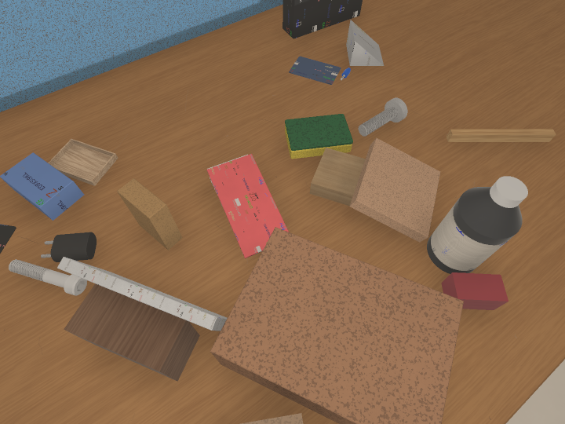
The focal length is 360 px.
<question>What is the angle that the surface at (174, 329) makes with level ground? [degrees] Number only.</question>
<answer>0</answer>
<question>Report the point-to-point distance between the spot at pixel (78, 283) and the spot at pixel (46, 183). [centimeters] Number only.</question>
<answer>15.9</answer>
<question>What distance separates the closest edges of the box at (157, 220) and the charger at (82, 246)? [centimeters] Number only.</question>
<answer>5.6</answer>
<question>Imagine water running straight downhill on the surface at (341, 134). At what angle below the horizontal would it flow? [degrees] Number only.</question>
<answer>0</answer>
